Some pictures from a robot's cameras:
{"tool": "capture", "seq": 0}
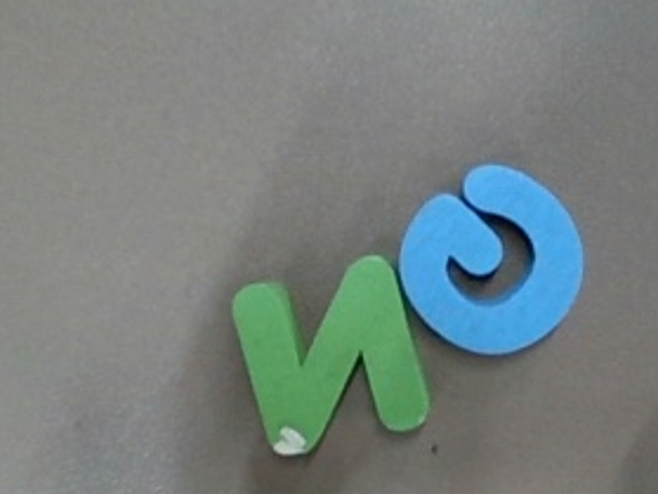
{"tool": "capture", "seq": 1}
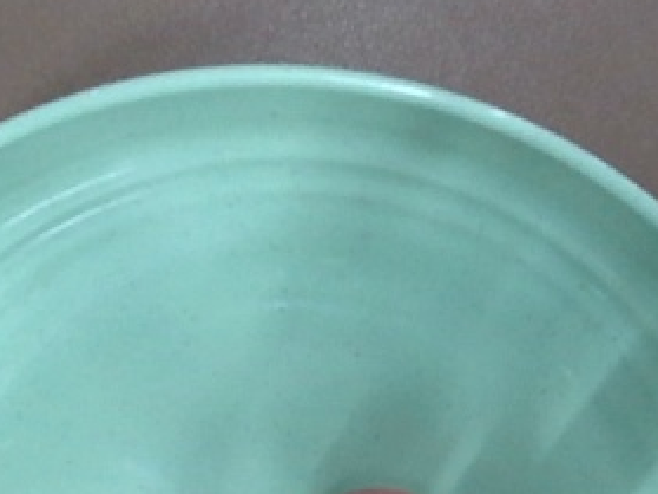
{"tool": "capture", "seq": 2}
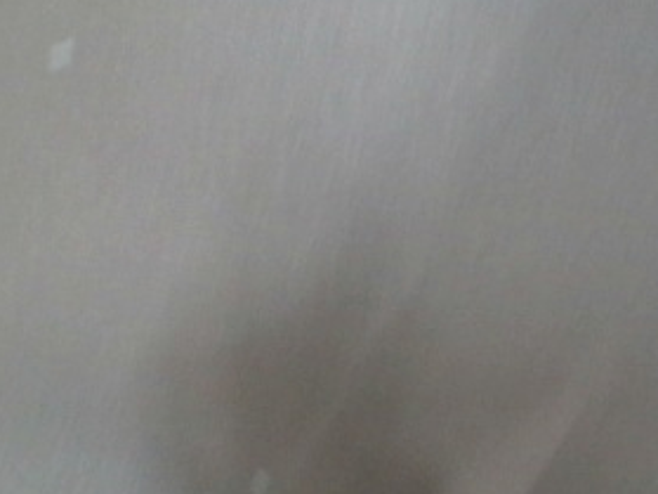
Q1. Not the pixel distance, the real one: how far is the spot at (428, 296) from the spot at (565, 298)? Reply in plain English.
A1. Approximately 2.3 cm.

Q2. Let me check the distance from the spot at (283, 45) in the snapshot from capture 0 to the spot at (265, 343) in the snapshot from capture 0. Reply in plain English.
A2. Close to 5.3 cm.

